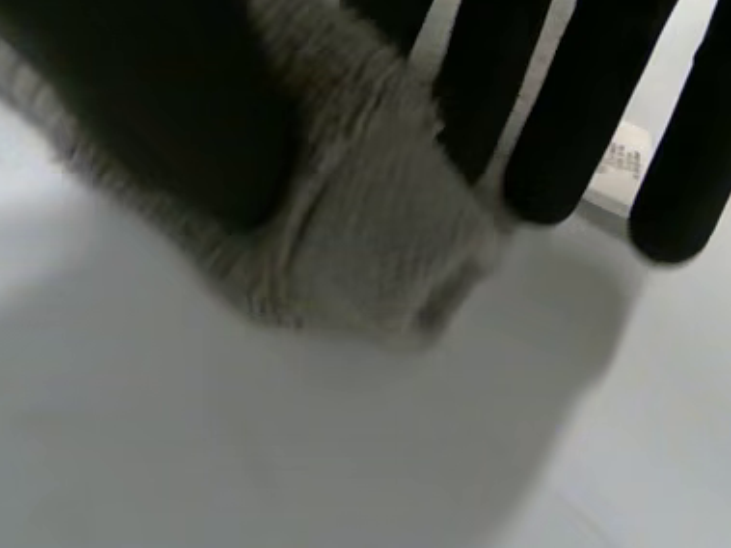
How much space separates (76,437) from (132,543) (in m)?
0.015

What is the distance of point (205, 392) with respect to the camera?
0.110m

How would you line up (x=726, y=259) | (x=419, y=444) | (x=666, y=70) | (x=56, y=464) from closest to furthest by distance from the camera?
(x=56, y=464), (x=419, y=444), (x=726, y=259), (x=666, y=70)

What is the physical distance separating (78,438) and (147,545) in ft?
0.053

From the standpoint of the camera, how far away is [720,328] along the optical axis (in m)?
0.173

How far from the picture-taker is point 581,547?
11.7 cm

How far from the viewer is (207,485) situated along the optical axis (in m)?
0.100

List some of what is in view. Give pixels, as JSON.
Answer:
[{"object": "towel", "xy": [377, 209]}]

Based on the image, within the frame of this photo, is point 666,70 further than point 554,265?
Yes

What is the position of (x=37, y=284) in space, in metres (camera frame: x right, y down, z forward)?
(-0.046, 0.001, 0.110)

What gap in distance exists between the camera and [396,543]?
10.5 cm

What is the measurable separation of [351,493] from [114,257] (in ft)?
0.164

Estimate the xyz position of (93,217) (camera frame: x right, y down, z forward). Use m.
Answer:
(-0.042, -0.009, 0.120)

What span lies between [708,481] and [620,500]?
0.081 ft

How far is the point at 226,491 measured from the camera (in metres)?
0.101

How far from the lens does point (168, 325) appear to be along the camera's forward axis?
0.376ft

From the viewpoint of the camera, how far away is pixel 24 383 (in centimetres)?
9.9

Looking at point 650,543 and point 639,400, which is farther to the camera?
point 639,400
